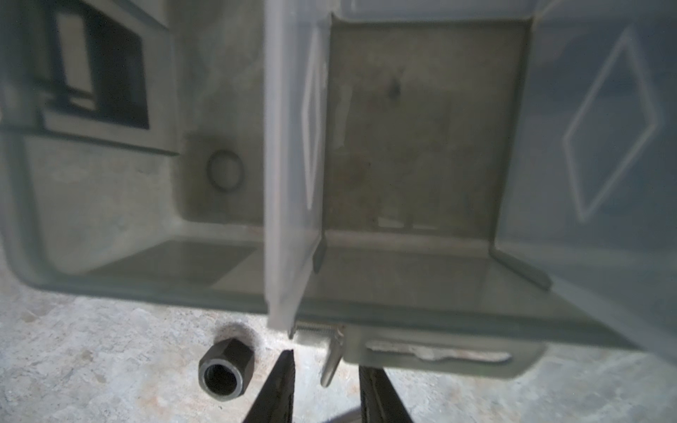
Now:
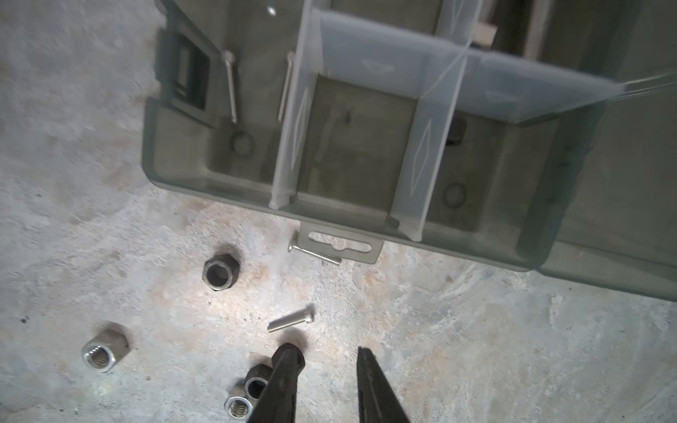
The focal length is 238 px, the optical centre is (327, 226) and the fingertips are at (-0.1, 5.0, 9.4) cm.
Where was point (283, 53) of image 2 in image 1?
[261, 4]
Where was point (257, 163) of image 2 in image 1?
[254, 195]
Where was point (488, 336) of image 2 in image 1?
out of view
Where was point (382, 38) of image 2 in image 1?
out of view
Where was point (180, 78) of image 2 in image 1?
[71, 75]
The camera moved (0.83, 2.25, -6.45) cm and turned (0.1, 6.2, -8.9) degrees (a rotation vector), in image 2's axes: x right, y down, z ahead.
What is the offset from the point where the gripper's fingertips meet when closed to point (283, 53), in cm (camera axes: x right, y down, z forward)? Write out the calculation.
Same point in image 1: (261, 4)
Lens distortion: small
Corrected for the turn = (261, 4) rotated by (-0.1, -6.2, 8.9) degrees = (269, -11)
Parallax in y = -11 - 53 = -64 px
Pixels from centre = -11 - 226 = -237 px
Depth = (focal length * move down - pixels from centre * move ahead) / parallax = (238 * 2.25 - (-237) * (-6.45)) / (-64) = (535.5 - 1528.65) / (-64) = -993.15 / (-64) = 15.5 cm
Right of the camera: about -2.8 cm
Down from the camera: about -10.6 cm
Offset = (right, down, depth) - fingertips = (-2.8, -10.6, 15.5) - (-0.1, 5.0, 9.4) = (-2.7, -15.6, 6.1) cm
Between the fingers? no
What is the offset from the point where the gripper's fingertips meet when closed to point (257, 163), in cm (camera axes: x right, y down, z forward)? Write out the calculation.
Same point in image 1: (254, 195)
Lens distortion: small
Corrected for the turn = (254, 195) rotated by (-0.1, -6.2, 8.9) degrees = (231, 181)
Parallax in x = 231 - 257 = -26 px
Pixels from centre = 231 - 327 = -96 px
Depth = (focal length * move right - pixels from centre * move ahead) / parallax = (238 * 0.83 - (-96) * (-6.45)) / (-26) = (197.54 - 619.2) / (-26) = -421.66 / (-26) = 16.2 cm
Right of the camera: about -4.7 cm
Down from the camera: about -4.0 cm
Offset = (right, down, depth) - fingertips = (-4.7, -4.0, 16.2) - (-0.1, 5.0, 9.4) = (-4.6, -9.0, 6.8) cm
Between the fingers? no
